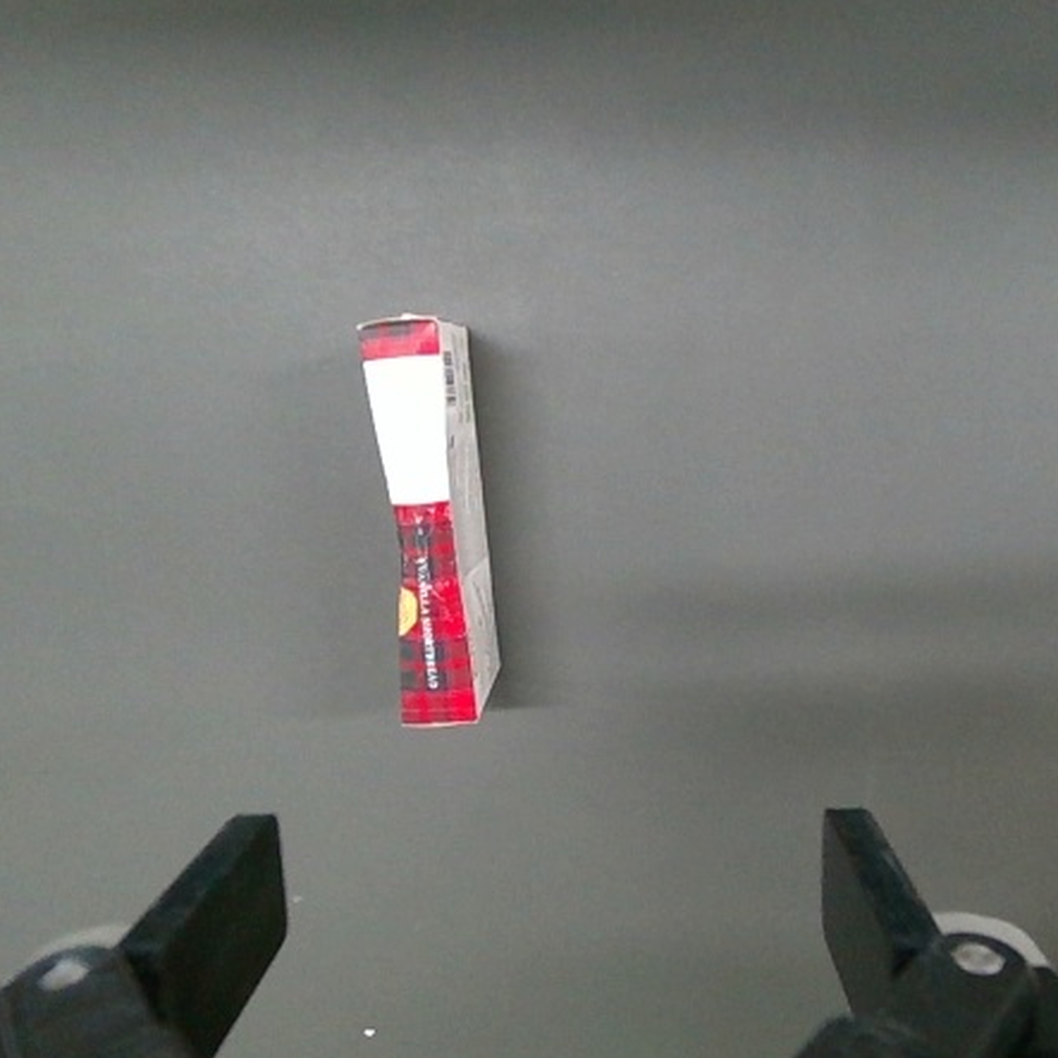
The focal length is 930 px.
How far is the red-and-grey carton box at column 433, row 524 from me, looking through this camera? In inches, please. About 18.6 in.
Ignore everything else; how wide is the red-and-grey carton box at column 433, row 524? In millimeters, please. About 49 mm.
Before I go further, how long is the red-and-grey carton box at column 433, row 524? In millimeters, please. About 215 mm.
